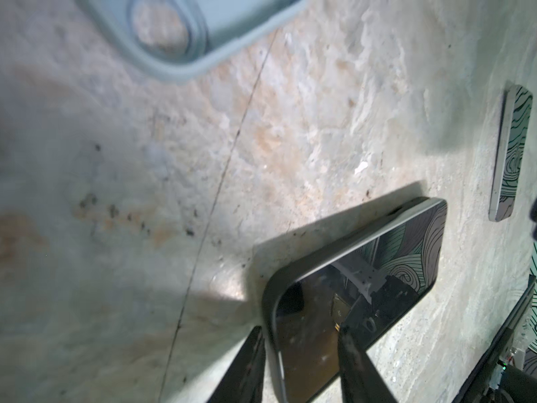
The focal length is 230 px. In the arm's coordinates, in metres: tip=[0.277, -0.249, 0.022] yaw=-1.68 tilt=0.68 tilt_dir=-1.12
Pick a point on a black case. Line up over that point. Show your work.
Black case: pixel (269, 314)
Going straight down, the gripper lands at: (290, 330)
Error right in the image ≈ -0.009 m
Error up in the image ≈ 0.010 m
Image right, in the arm's axes = (cos(yaw), sin(yaw)) = (cos(-1.68), sin(-1.68)) = (-0.109, -0.994)
Image up, in the arm's axes = (-sin(yaw), cos(yaw)) = (0.994, -0.109)
Move = error right · image right + error up · image up = -0.009 · (-0.109, -0.994) + 0.010 · (0.994, -0.109) = (0.011, 0.008) m
New position = tip + move = (0.277, -0.249) + (0.011, 0.008) = (0.288, -0.241) m
Length of the move = √(0.011² + 0.008²) = 0.014 m
Lined up before the move (within 0.02 m)? 0.014 < 0.02, so yes
